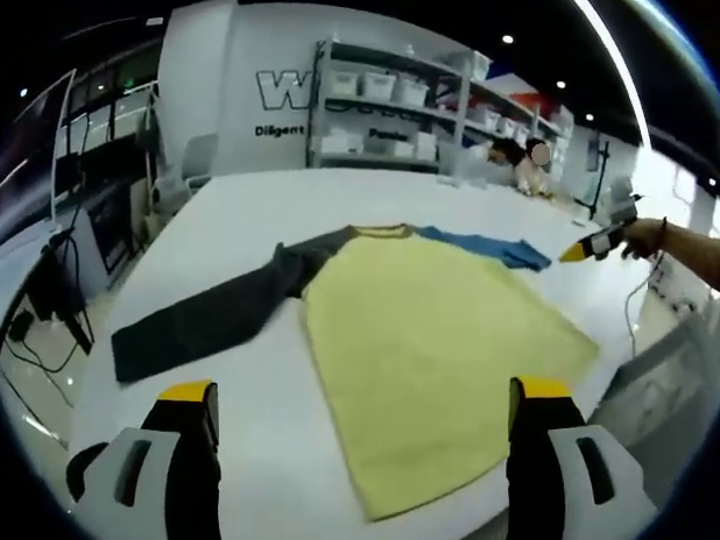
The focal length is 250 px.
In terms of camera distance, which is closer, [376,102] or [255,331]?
[255,331]

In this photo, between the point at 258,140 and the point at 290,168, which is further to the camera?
the point at 290,168

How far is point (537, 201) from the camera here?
4.028 ft

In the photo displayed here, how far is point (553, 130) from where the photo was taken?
2.810 m

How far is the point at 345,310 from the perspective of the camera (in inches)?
10.92

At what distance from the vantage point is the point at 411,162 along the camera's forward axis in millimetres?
2341

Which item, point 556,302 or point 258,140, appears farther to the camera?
point 258,140

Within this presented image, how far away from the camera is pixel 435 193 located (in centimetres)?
83.9

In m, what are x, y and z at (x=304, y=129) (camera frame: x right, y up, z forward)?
(-0.598, 1.501, 2.302)

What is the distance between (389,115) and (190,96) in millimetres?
2209

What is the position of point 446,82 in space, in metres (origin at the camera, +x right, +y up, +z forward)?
(1.072, 2.357, 2.293)

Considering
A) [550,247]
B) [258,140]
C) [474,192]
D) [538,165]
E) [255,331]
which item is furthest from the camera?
[258,140]

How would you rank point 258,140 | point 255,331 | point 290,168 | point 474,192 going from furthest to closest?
point 290,168 > point 258,140 > point 474,192 > point 255,331

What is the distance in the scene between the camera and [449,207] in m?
0.701

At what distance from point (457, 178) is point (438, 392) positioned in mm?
1073

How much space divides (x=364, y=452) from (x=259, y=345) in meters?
0.142

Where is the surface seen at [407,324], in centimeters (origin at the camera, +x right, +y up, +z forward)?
(5.2, -6.0, 26.7)

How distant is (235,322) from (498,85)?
453.5cm

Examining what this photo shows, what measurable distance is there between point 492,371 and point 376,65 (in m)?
3.052

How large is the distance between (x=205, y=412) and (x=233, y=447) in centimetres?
10.8

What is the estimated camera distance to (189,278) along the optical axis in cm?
29.5

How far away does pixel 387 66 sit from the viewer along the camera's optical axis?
2.093m

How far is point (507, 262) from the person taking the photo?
42.4 cm
